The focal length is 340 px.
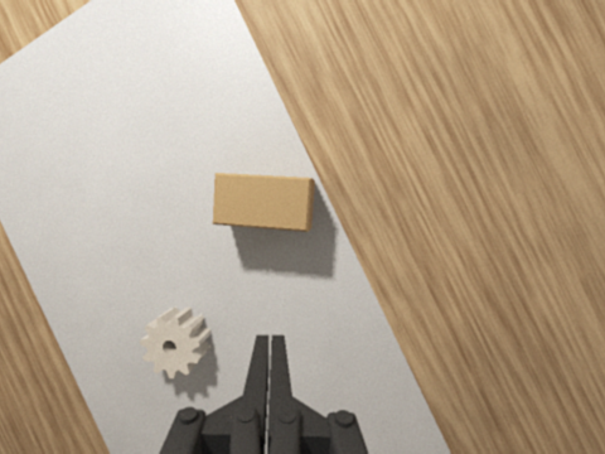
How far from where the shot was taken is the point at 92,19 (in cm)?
24.0

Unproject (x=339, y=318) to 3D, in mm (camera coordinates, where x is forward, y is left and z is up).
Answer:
(240, -25, -63)

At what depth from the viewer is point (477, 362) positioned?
0.234 meters

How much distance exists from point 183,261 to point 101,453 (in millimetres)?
177

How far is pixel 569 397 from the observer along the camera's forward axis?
23.1 centimetres

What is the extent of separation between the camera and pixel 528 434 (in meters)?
0.235

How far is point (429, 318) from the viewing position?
0.770 ft

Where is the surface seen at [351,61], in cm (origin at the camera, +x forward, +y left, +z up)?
(22.7, -3.0, 10.8)

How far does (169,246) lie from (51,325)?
0.124m

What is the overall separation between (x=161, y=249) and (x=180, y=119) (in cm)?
9.6

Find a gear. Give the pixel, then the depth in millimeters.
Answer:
(184,338), 227 millimeters

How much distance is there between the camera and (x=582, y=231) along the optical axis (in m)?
0.222

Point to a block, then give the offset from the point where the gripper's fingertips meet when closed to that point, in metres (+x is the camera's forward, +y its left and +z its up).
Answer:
(264, 201), offset (0.070, 0.011, 0.065)

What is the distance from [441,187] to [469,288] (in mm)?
68

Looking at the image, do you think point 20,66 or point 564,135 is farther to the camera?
point 20,66

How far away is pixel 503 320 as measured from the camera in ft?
0.756

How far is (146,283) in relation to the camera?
0.251 m

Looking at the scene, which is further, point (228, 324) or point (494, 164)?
point (228, 324)

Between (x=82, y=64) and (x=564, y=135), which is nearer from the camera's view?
(x=564, y=135)
